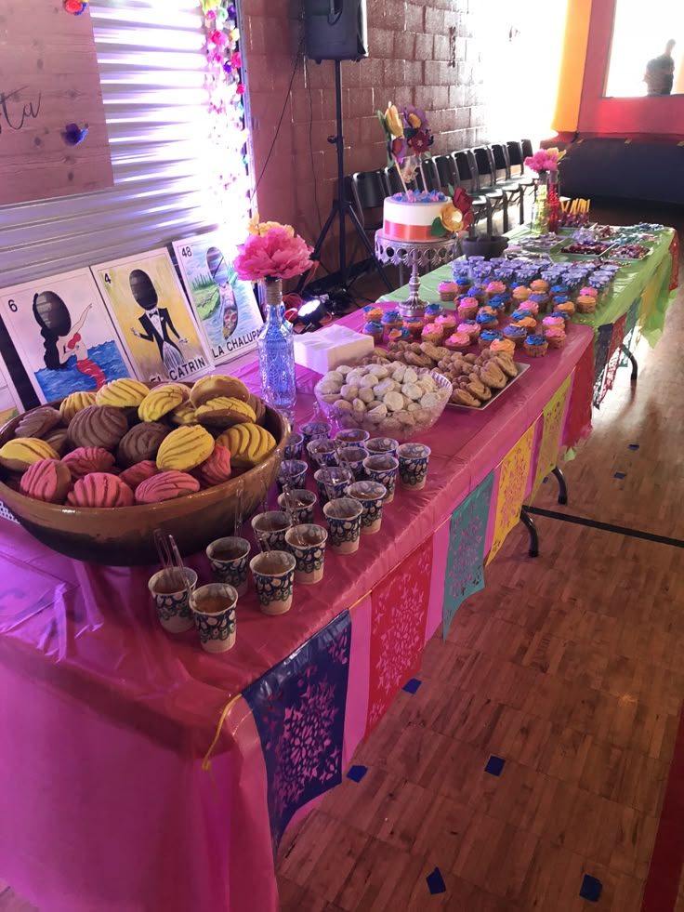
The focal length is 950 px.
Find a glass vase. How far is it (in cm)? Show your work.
Location: (277, 351)
Edges: (272, 279), (281, 410)
Size in pixels = sqrt((281 - 272)^2 + (410 - 279)^2) = 131 px
Actual size: about 28.8 cm
Distance from the camera = focal length * actual size / size in pixels = 950 * 28.8 / 131 = 208.9 cm
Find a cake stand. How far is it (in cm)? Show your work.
Location: (414, 261)
Edges: (401, 315), (421, 241)
Size in pixels = sqrt((421 - 401)^2 + (315 - 241)^2) = 77 px
Actual size: about 20.5 cm
Distance from the camera = focal length * actual size / size in pixels = 950 * 20.5 / 77 = 252.9 cm
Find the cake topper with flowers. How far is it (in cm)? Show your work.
Location: (406, 139)
Edges: (402, 108), (407, 191)
Size in pixels = sqrt((407 - 402)^2 + (191 - 108)^2) = 83 px
Actual size: about 22.6 cm
Distance from the camera = focal length * actual size / size in pixels = 950 * 22.6 / 83 = 258.7 cm
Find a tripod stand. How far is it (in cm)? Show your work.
Location: (343, 202)
Edges: (335, 60), (347, 289)
Size in pixels = sqrt((347 - 335)^2 + (289 - 60)^2) = 229 px
Actual size: about 112.9 cm
Distance from the camera = focal length * actual size / size in pixels = 950 * 112.9 / 229 = 468.4 cm
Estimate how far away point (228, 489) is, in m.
1.521
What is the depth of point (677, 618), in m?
2.398
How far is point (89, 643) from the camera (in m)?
1.477
